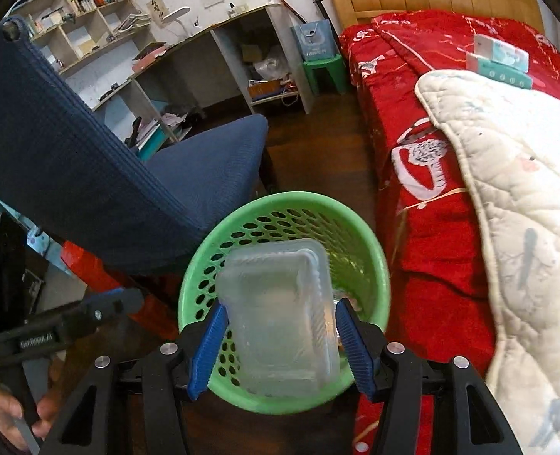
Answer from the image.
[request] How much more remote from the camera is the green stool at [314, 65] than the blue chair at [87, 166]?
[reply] Depth difference is 108.5 cm.
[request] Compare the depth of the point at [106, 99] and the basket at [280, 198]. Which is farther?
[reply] The point at [106, 99] is the farther one.
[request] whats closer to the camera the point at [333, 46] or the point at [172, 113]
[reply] I'd say the point at [333, 46].
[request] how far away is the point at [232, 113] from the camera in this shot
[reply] Around 182.0 cm.
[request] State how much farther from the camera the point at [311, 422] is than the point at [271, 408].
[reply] by 30.0 cm
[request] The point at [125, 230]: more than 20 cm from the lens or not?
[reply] yes
